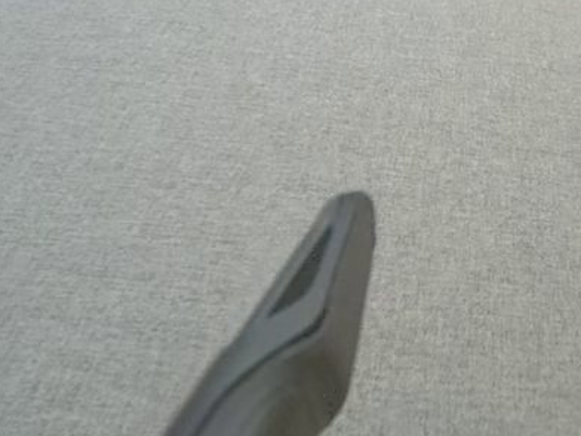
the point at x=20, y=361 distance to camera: 8.5 in
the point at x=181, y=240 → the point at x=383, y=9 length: 6.8 in
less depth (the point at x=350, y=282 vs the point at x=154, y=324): the point at x=350, y=282
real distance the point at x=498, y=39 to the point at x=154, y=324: 8.0 in
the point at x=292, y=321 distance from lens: 3.3 in
